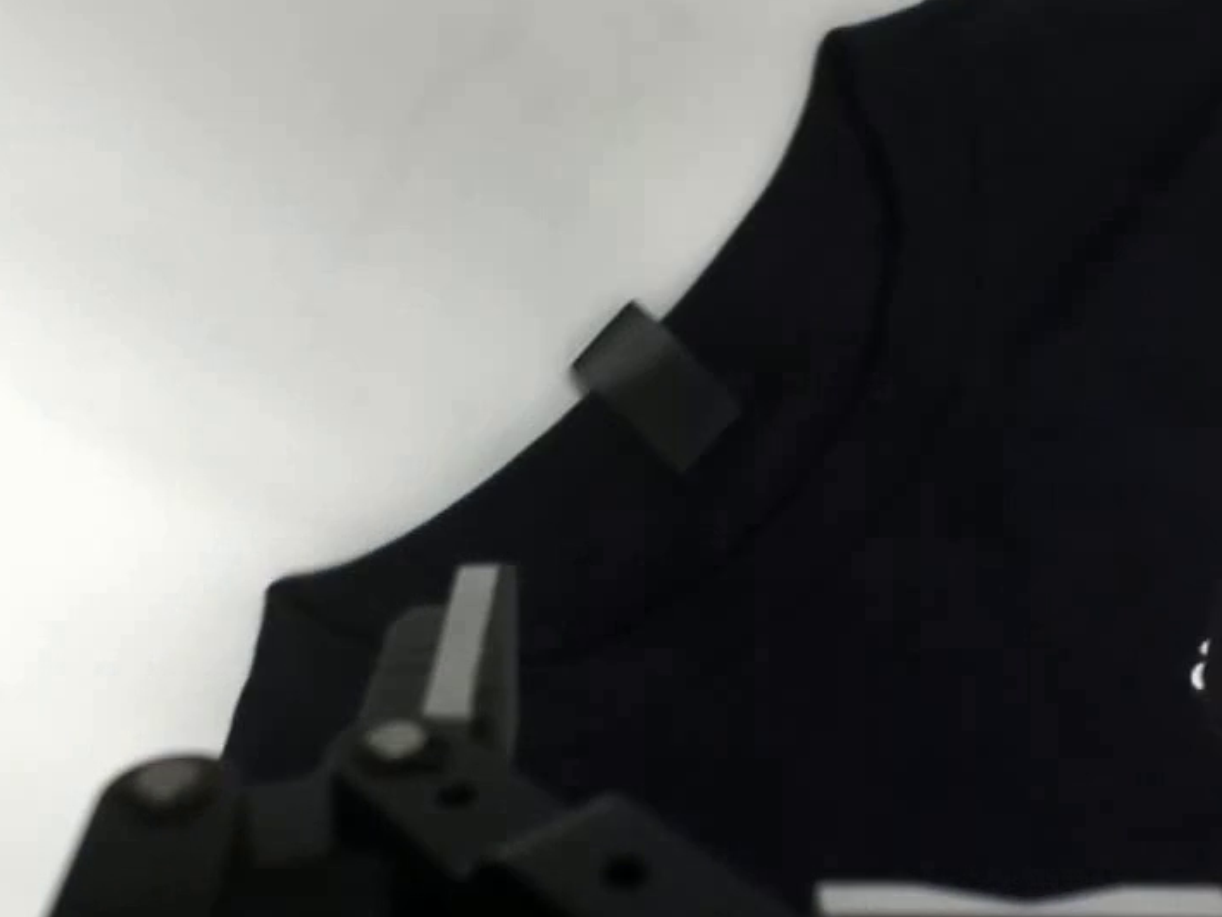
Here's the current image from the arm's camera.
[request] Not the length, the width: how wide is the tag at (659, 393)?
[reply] roughly 23 mm
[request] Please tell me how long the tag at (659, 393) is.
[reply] roughly 40 mm
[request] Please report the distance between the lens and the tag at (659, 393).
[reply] roughly 305 mm
